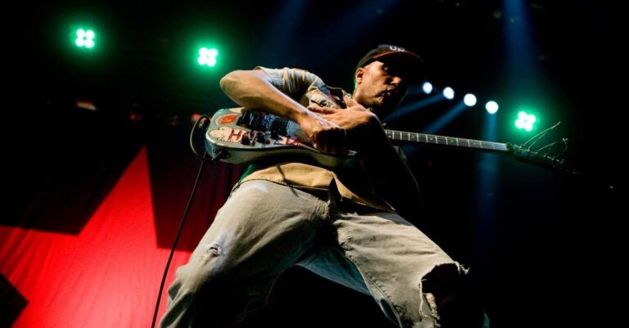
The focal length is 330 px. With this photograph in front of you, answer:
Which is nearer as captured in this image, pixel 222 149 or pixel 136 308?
pixel 222 149

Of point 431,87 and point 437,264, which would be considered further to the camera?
point 431,87

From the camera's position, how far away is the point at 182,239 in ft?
12.4

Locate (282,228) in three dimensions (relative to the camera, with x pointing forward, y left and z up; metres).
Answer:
(1.31, 0.13, -0.26)

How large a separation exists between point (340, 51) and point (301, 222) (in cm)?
457

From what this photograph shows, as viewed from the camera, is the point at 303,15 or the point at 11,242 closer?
the point at 11,242

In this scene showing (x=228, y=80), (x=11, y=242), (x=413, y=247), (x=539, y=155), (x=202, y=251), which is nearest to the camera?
(x=202, y=251)

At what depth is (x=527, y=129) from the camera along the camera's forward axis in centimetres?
538

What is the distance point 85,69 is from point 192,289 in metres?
5.09

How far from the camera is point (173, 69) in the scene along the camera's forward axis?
5.05 metres

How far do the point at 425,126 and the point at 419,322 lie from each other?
16.3 feet

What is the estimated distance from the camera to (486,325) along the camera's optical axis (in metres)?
1.31

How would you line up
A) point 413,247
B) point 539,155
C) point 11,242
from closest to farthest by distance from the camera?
point 413,247 < point 539,155 < point 11,242

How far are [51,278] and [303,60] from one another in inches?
167

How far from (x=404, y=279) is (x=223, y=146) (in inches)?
39.8

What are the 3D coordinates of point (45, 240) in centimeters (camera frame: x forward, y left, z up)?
(335, 277, -78)

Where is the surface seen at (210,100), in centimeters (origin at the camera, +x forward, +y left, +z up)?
(532, 169, 104)

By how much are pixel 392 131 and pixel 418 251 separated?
1352mm

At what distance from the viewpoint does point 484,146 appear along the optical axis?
8.77 ft

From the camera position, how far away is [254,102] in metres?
1.67

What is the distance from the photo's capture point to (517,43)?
5012 mm

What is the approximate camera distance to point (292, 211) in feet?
4.46

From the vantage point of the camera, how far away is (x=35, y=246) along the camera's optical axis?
3.28 m
